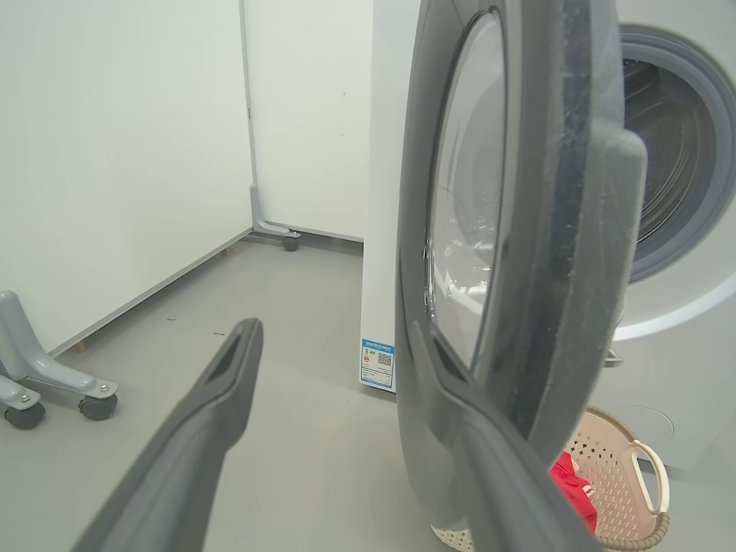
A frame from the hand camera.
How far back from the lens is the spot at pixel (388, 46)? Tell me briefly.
The camera is separated from the spot at pixel (388, 46) by 0.502 metres.
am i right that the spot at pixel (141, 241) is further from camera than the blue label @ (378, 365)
Yes
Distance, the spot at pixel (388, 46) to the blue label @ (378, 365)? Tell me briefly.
Going straight from the spot at pixel (388, 46) to the blue label @ (378, 365) covers 0.514 metres.
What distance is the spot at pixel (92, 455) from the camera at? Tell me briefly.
From the viewpoint of this photo, the spot at pixel (92, 455) is 0.571 metres away.
